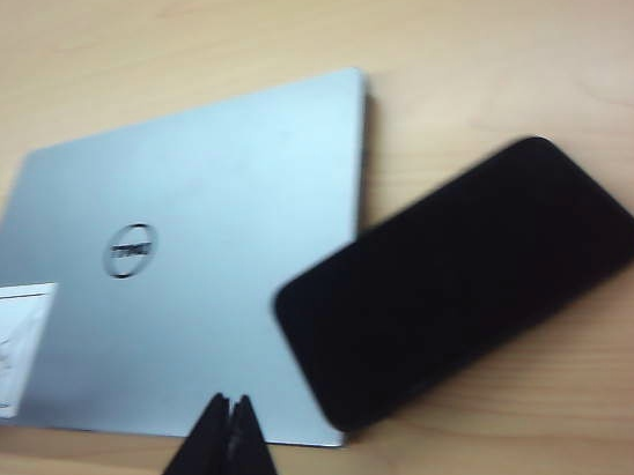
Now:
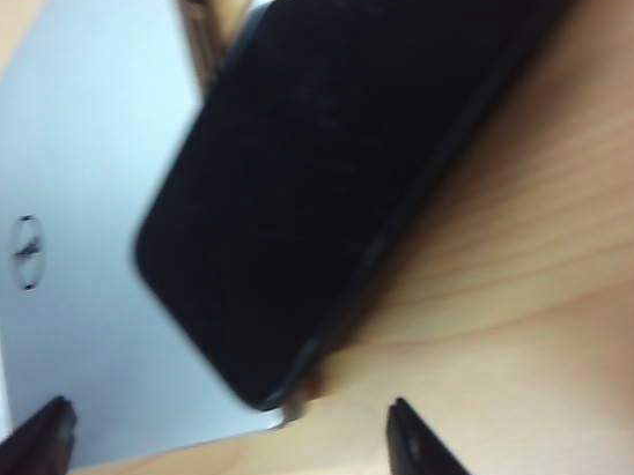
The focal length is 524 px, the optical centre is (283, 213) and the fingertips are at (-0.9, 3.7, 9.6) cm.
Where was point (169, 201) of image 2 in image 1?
[318, 278]
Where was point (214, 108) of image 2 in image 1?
[369, 242]
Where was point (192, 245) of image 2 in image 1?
[326, 312]
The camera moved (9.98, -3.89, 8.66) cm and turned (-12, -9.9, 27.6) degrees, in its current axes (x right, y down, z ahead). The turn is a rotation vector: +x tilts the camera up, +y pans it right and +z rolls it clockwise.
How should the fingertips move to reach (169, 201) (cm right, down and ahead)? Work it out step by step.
Match in image 1: (318, 278)
Lens distortion: small
Corrected for the turn = (318, 278) rotated by (12, 9.9, -27.6) degrees = (408, 126)
Parallax in x = 408 − 169 = 239 px
Pixels from centre = 408 − 283 = 125 px
Depth = (focal length × move right − pixels from centre × move ahead) / parallax = (524 × 9.98 − 125 × 8.66) / 239 = (5229.52 − 1082.5) / 239 = 4147.02 / 239 = 17.4 cm
Right of the camera = (x − centre x) × depth / focal length = (169 − 283) × 17.4 / 524 = -3.8 cm
Down from the camera = (y − centre y) × depth / focal length = (201 − 213) × 17.4 / 524 = -0.4 cm
From the fingertips = (right, down, depth) − fingertips = (-3.8, -0.4, 17.4) − (-0.9, 3.7, 9.6) = (-2.9, -4.1, 7.8) cm
Between the fingers? no
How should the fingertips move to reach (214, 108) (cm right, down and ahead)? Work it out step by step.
Match in image 1: (369, 242)
Lens distortion: small
Corrected for the turn = (369, 242) rotated by (12, 9.9, -27.6) degrees = (442, 66)
Parallax in x = 442 − 214 = 228 px
Pixels from centre = 442 − 283 = 159 px
Depth = (focal length × move right − pixels from centre × move ahead) / parallax = (524 × 9.98 − 159 × 8.66) / 228 = (5229.52 − 1376.94) / 228 = 3852.58 / 228 = 16.9 cm
Right of the camera = (x − centre x) × depth / focal length = (214 − 283) × 16.9 / 524 = -2.2 cm
Down from the camera = (y − centre y) × depth / focal length = (108 − 213) × 16.9 / 524 = -3.4 cm
From the fingertips = (right, down, depth) − fingertips = (-2.2, -3.4, 16.9) − (-0.9, 3.7, 9.6) = (-1.3, -7.1, 7.3) cm
Between the fingers? no
